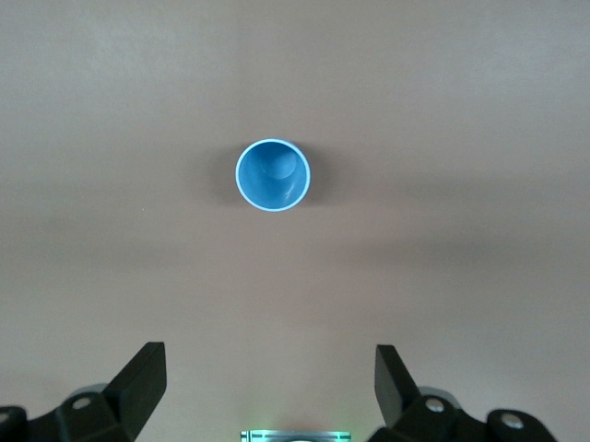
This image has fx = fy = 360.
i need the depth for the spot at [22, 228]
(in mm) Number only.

505

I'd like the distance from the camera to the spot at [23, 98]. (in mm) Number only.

450

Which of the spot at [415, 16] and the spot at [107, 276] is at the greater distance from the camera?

spot at [107, 276]

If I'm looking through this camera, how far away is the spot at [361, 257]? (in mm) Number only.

513

